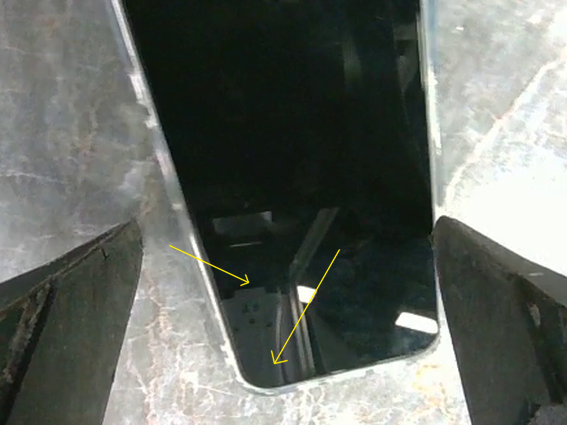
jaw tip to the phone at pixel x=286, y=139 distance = 1.2 inches
